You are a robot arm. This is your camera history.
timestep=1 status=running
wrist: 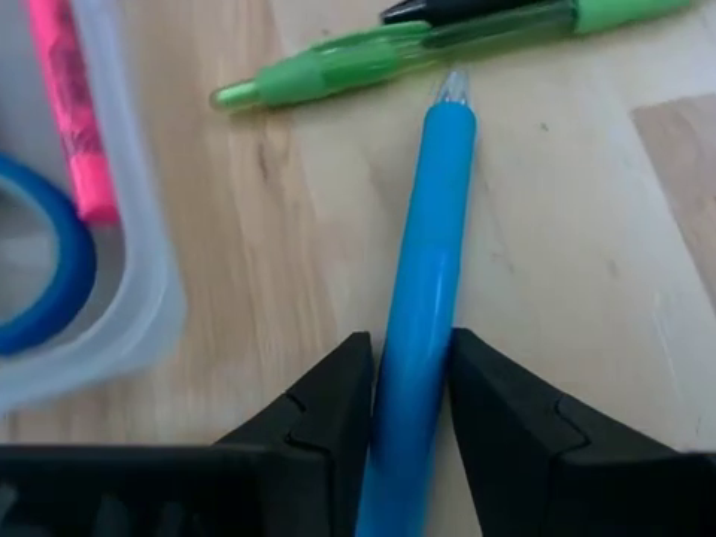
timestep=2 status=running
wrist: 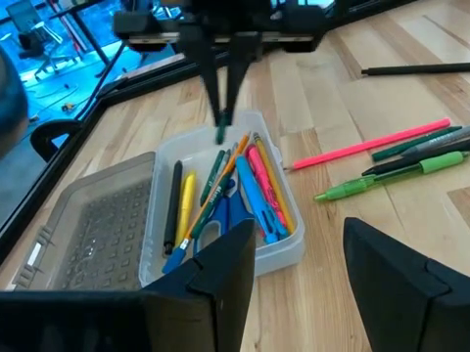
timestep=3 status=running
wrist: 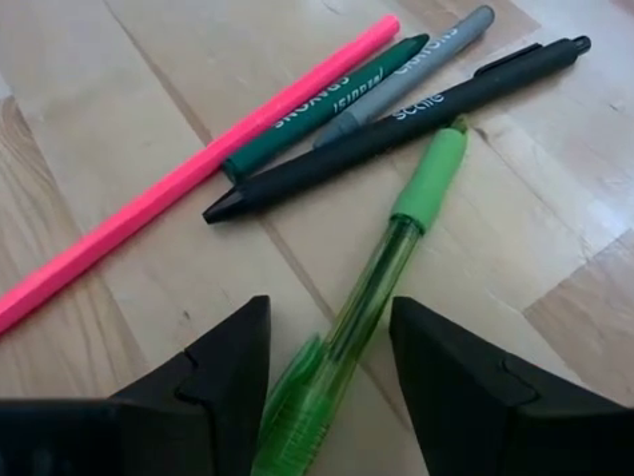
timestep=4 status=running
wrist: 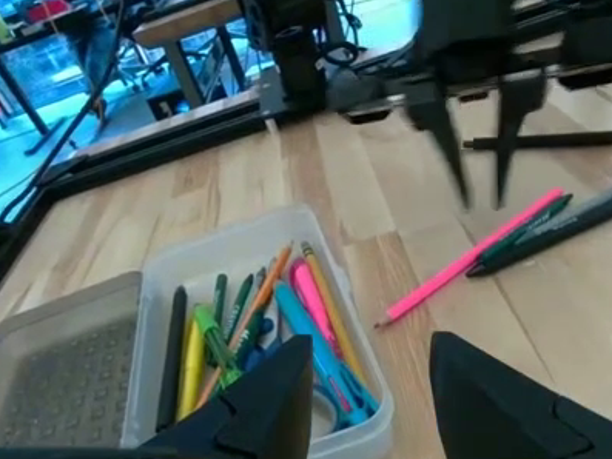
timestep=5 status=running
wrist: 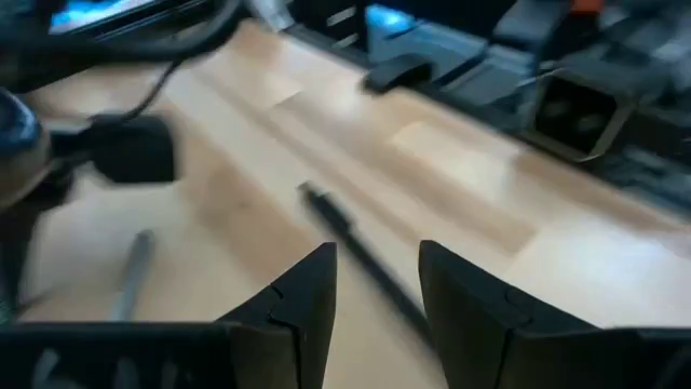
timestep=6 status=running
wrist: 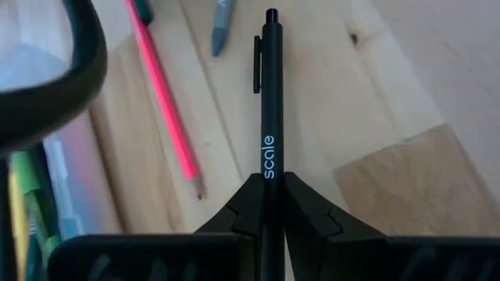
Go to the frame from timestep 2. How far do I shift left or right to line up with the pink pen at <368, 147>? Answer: Right 0.087 m
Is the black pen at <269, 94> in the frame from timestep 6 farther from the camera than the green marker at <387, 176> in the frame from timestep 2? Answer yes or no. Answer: No
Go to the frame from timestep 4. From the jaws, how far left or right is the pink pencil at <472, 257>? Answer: Right 0.084 m
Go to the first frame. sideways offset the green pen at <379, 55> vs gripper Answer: Left 0.007 m
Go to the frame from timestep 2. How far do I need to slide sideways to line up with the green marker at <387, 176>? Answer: Right 0.093 m
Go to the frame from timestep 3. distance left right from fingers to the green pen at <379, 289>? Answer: Right 0.012 m
